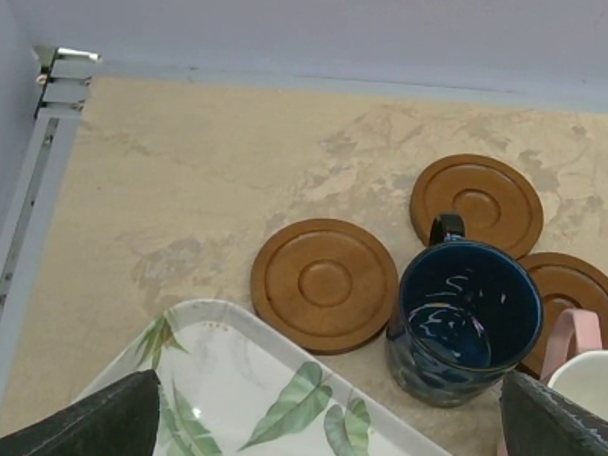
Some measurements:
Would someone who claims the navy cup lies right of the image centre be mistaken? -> no
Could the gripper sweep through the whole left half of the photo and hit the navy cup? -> no
